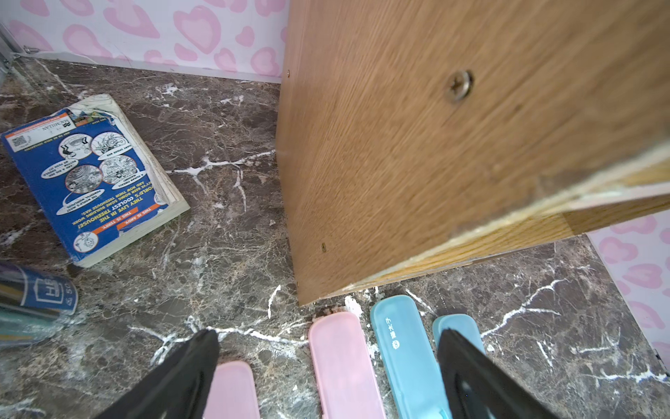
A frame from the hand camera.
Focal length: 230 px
how far ahead along the gripper direction is the pink case near (350, 396)
Roughly is fine. Answer: 10 cm
How far must the jaws travel forward to reach the level of the book? Roughly is fine. Answer: 21 cm
What direction, left or right, puts the gripper in line with the pink case near (350, 396)? Answer: right
For alignment with the book, would you move the gripper left or right? Answer: left
In the wrist-mounted camera's picture, how far above or below the tool's aim does the pink case near (350, 396) appear? Roughly is fine. Answer: 24 cm down
